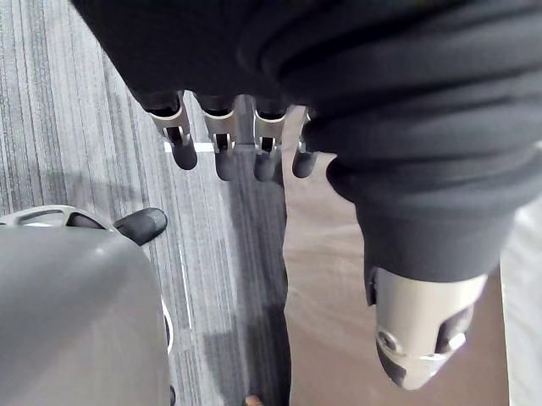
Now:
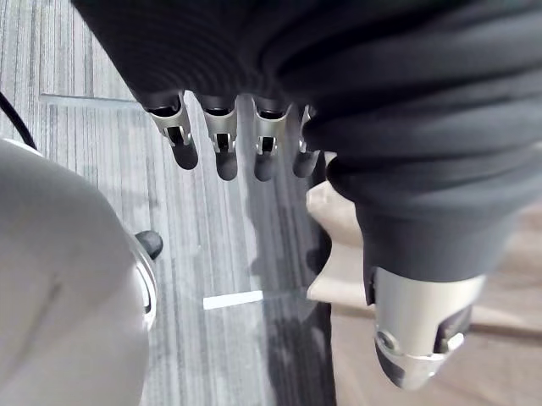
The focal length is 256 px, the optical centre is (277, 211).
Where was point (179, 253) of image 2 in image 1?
hidden
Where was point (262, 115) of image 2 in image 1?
on the gripper
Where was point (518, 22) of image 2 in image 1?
on the gripper
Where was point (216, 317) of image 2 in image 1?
hidden
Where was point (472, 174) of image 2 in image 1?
on the gripper
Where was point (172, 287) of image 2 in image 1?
[128, 113]
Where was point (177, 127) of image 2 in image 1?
on the gripper
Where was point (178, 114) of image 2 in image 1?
on the gripper
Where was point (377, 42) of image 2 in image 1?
on the gripper
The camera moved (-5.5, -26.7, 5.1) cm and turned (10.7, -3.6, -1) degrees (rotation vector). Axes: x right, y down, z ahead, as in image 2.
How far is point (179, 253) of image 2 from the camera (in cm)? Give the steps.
In image 1: hidden, so can't triangulate
Depth by eye ≈ 56.1 cm
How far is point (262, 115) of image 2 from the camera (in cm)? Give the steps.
In image 1: it moves with the camera, so can't triangulate
Depth by eye ≈ 14.4 cm
